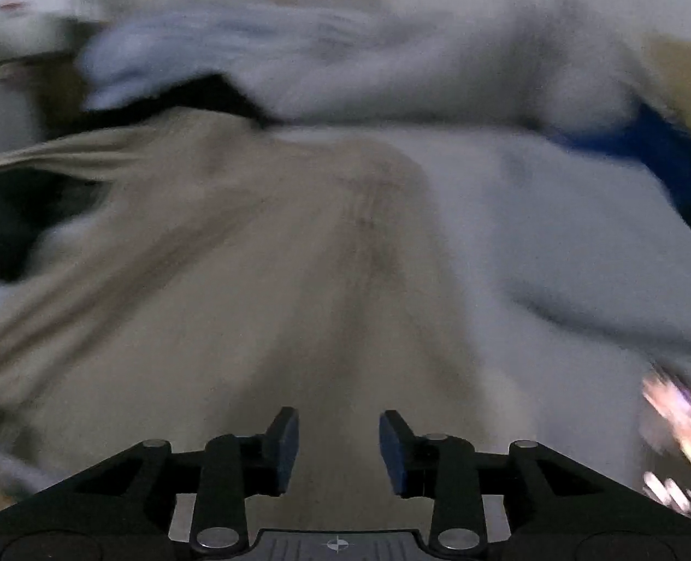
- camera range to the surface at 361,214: 0.49 meters
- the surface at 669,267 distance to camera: 0.38 meters
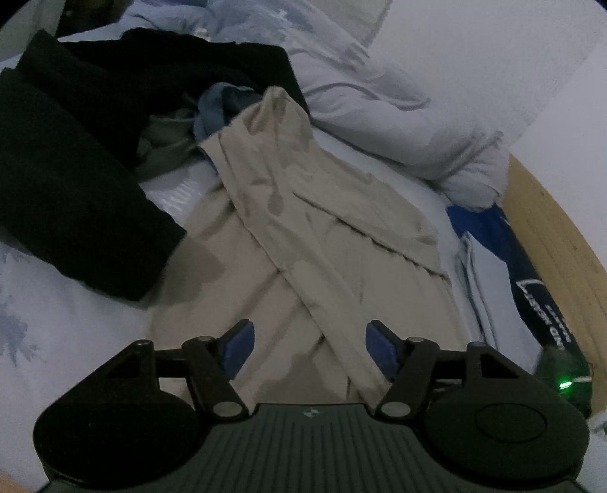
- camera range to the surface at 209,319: 0.19 meters
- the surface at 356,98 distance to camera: 0.63 meters
